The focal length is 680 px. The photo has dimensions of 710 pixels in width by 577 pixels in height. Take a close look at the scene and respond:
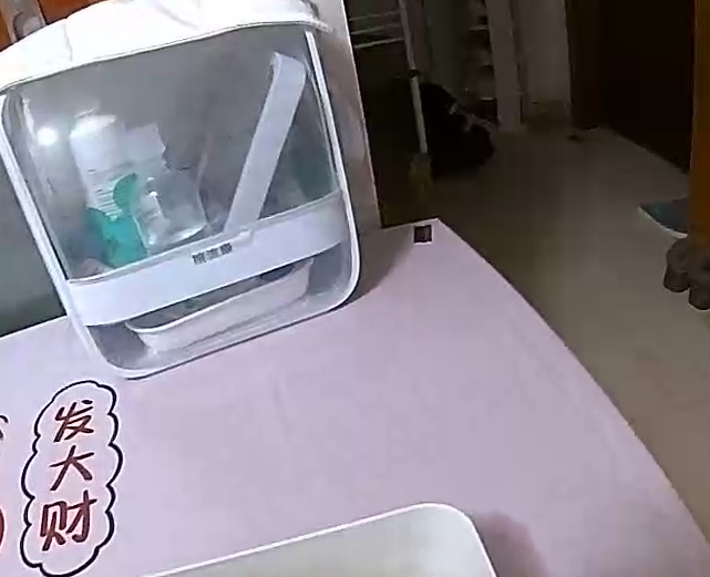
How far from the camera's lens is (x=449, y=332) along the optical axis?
569 millimetres

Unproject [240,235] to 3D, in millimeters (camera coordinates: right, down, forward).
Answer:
(-87, -43, 524)

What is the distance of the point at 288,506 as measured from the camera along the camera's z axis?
425 mm

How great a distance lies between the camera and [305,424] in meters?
0.49

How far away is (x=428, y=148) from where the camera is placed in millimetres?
2632

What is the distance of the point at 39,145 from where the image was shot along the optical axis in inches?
18.28

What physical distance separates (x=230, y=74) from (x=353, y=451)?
11.63 inches

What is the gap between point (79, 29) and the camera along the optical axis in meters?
0.46

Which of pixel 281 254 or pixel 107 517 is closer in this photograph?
pixel 107 517

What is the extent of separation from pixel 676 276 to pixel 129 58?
180.5 cm

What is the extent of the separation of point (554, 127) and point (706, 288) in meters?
1.54

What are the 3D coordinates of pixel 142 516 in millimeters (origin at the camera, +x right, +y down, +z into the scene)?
(-146, 155, 431)

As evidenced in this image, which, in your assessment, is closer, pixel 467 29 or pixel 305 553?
pixel 305 553

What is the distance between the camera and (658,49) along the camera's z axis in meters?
2.51

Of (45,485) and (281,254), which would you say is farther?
(281,254)

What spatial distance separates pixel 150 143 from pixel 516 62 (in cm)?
282.2

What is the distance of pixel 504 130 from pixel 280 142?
2763 millimetres

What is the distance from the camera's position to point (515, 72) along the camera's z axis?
9.861 feet

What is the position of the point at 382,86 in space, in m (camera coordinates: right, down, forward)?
(0.122, -0.775, 2.514)

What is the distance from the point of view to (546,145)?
2929 mm

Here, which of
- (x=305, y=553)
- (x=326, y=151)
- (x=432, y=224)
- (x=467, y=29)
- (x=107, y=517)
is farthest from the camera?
(x=467, y=29)

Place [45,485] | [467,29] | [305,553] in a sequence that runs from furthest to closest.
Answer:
[467,29]
[45,485]
[305,553]

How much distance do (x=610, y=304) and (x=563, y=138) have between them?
4.518 feet
